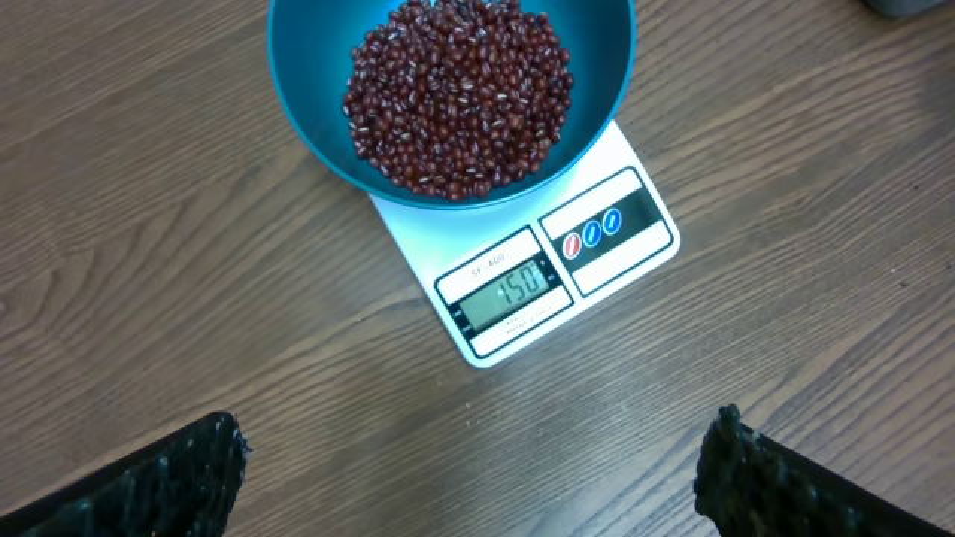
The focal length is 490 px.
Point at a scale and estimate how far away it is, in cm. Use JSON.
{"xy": [421, 240], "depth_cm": 29.0}
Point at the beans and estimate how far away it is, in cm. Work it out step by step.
Position in the image: (460, 96)
Endpoints: (343, 100), (570, 100)
Size in pixels = 570 - 343 = 227 px
True size ≈ 12.7 cm
Depth = focal length · true size / size in pixels = 490 · 12.7 / 227 = 27.4 cm
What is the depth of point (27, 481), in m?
0.301
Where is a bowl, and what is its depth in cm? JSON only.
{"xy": [306, 105], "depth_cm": 23.5}
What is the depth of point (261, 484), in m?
0.300
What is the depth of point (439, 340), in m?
0.307
